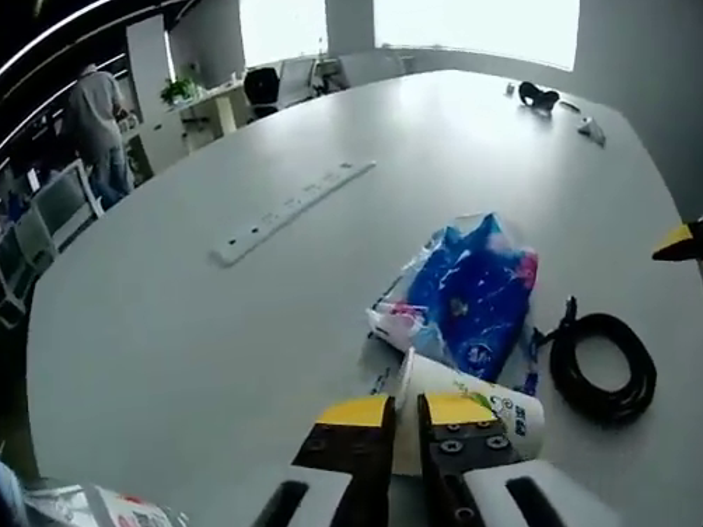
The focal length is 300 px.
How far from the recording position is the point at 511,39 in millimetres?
1477

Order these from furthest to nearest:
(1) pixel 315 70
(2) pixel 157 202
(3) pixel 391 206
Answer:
(1) pixel 315 70 > (2) pixel 157 202 > (3) pixel 391 206

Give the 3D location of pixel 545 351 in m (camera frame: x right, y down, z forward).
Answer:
(0.157, 0.073, 0.198)

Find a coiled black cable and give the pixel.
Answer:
(602, 366)

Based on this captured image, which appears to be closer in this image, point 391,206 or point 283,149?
point 391,206

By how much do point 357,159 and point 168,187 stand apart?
1.480ft

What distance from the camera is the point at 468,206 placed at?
0.359m

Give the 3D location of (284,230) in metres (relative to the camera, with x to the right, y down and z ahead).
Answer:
(-0.085, -0.042, 0.370)

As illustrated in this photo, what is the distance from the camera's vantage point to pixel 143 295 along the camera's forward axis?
323 mm

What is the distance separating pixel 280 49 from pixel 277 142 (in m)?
3.330

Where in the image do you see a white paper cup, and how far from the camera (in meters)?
(517, 416), 0.123 meters

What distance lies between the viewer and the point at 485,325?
0.650 feet

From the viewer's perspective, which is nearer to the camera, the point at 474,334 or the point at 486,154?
the point at 474,334

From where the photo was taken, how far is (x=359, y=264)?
1.006 feet

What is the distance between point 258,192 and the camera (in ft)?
1.515

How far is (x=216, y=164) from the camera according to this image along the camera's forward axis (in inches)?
24.21

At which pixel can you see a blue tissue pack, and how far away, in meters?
[469, 293], 0.213 meters

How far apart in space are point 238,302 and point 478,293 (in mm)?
230

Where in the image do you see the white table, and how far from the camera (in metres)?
(186, 331), 0.270 metres

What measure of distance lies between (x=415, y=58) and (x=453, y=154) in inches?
86.72

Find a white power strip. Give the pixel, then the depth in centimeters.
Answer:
(291, 212), 40.0 centimeters

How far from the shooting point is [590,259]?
0.856 ft
